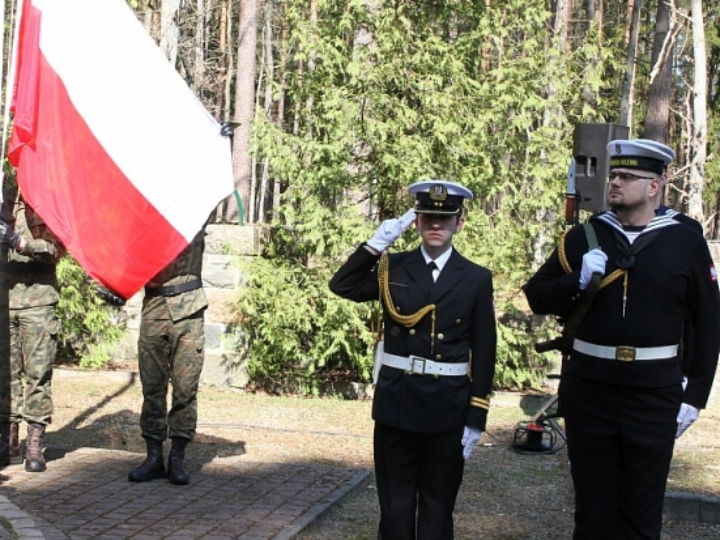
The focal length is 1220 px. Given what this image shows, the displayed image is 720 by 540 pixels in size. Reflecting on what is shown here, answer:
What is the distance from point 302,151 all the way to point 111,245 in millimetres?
5966

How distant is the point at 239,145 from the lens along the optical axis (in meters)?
29.2

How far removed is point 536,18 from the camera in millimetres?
13437

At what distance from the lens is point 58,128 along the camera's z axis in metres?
7.63

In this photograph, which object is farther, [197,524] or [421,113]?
[421,113]

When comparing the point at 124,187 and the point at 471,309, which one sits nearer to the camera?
the point at 471,309

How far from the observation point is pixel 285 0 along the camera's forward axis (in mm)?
13423

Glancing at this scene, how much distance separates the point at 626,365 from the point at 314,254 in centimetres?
829

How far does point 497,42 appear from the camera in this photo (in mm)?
13695

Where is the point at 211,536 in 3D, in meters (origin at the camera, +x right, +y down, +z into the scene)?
(-0.86, 1.54, 7.10)

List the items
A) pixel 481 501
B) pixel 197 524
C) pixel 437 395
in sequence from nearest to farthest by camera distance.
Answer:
pixel 437 395 < pixel 197 524 < pixel 481 501

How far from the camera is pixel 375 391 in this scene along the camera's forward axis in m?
5.82

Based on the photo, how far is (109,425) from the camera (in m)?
11.0

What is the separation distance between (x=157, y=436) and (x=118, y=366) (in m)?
6.36

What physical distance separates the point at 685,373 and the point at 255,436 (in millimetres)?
5711

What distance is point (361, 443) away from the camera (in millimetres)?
10717

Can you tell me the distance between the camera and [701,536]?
8.20 metres

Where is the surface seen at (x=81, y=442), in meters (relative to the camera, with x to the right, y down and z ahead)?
(-2.31, 1.43, 10.09)

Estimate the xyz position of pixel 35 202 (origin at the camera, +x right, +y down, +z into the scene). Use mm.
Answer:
(-2034, -425, 7554)

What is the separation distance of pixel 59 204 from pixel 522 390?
7634 mm

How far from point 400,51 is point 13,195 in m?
5.85

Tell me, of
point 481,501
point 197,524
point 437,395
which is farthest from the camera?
point 481,501

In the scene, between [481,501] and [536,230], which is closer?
[481,501]
